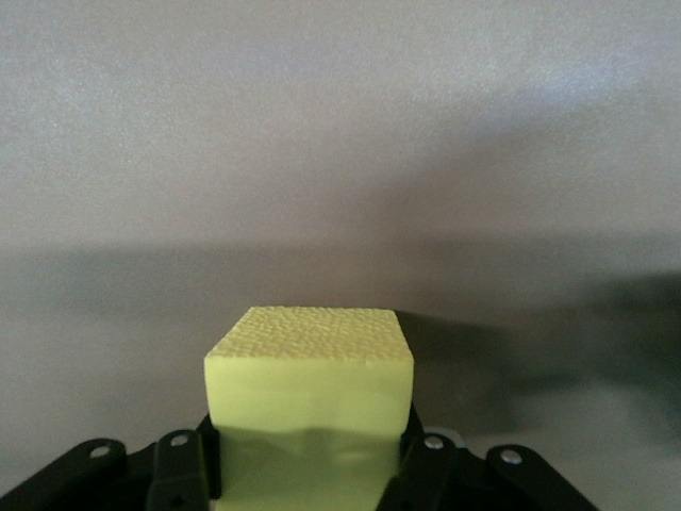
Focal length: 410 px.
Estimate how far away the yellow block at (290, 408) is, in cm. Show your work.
Real size ≈ 5.8 cm
Opposite edges: (209, 408), (408, 408)
Size in pixels = 408 - 209 = 199 px
Distance from the camera = focal length × real size / size in pixels = 410 × 5.8 / 199 = 11.9 cm
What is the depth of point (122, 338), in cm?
17.3
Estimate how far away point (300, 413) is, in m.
0.120
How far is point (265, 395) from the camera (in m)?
0.118
